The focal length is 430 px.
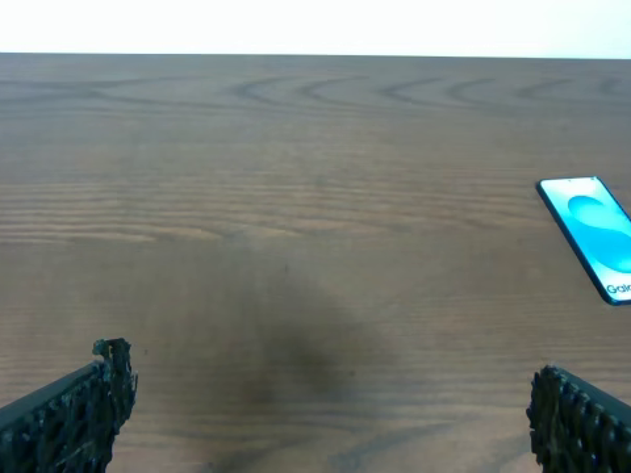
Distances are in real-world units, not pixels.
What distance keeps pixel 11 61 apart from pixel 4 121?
0.461 ft

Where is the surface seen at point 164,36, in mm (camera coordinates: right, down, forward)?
(-207, -277, 594)

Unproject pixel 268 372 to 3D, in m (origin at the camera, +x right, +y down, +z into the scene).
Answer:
(-0.035, 0.103, 0.323)

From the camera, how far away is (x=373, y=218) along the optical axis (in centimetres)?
42.4

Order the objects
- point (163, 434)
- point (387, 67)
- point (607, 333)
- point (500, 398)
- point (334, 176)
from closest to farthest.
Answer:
1. point (163, 434)
2. point (500, 398)
3. point (607, 333)
4. point (334, 176)
5. point (387, 67)

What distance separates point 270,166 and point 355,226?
0.122m

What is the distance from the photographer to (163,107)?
0.529 m

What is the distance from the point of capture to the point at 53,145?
1.565ft

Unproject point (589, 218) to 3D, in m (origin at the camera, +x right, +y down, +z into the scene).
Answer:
(0.281, -0.018, 0.425)

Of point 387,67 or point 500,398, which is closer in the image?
point 500,398

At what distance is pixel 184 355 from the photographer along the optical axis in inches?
13.01

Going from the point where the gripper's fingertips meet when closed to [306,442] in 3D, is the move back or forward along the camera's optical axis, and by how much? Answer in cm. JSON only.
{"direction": "forward", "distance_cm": 19.9}

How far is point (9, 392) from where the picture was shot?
1.015ft

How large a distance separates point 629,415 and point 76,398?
0.098m

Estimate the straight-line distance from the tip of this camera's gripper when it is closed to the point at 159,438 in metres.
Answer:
0.248

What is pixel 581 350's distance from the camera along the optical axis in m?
0.341

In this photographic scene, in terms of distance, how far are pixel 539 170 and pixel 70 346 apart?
49.8cm

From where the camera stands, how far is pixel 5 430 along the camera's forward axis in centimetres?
6.5

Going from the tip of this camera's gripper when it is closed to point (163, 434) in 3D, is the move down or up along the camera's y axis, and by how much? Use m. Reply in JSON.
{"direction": "down", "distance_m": 0.102}

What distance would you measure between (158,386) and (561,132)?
1.766ft

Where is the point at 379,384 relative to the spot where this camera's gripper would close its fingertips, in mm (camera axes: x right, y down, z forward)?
(46, 78, 225)

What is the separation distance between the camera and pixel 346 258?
39.3 centimetres

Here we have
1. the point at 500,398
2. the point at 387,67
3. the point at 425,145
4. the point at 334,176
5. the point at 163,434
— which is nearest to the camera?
the point at 163,434

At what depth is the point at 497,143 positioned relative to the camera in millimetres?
509

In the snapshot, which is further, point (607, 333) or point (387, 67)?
point (387, 67)

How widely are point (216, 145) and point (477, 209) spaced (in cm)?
29.5

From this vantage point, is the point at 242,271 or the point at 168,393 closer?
the point at 168,393
